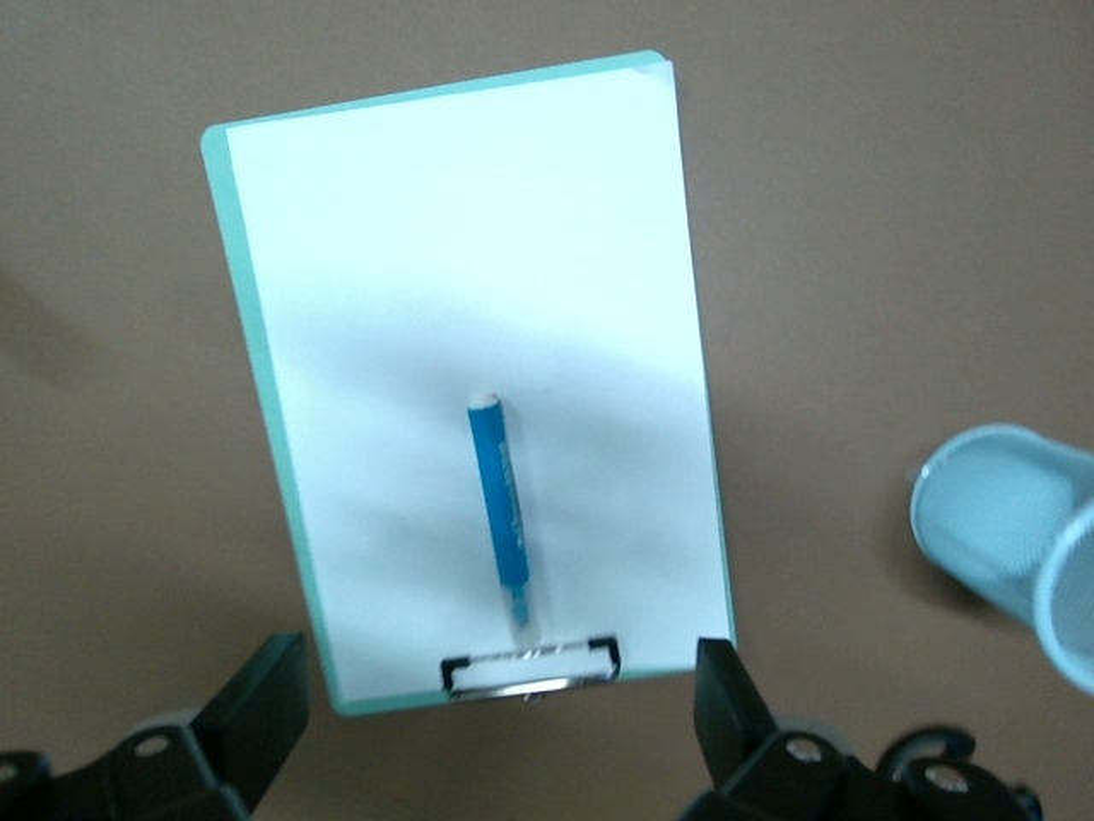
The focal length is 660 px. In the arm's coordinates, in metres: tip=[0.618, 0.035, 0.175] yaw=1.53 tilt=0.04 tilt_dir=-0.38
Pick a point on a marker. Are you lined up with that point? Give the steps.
Marker: at (499, 515)
Spot straight below the gripper: (530, 479)
Offset right in the picture ≈ -0.014 m
Offset up in the picture ≈ -0.016 m
Picture right, in the arm's axes = (cos(yaw), sin(yaw)) = (cos(1.53), sin(1.53)) = (0.041, 0.999)
Picture up, in the arm's axes = (-sin(yaw), cos(yaw)) = (-0.999, 0.041)
Move = offset right · picture right + offset up · picture up = -0.014 · (0.041, 0.999) + (-0.016) · (-0.999, 0.041) = (0.015, -0.015) m
Target = tip + move = (0.618, 0.035) + (0.015, -0.015) = (0.633, 0.020) m
Distance to move = √(0.015² + (-0.015)²) = 0.021 m
Lined up (within 0.02 m)? 0.021 ≥ 0.02, so no
